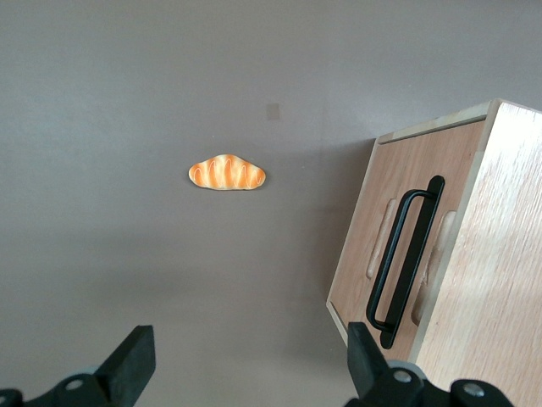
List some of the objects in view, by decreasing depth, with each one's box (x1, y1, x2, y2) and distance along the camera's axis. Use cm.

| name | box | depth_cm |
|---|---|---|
| orange toy bread | [189, 154, 266, 190] | 57.7 |
| wooden cabinet | [327, 100, 542, 405] | 31.2 |

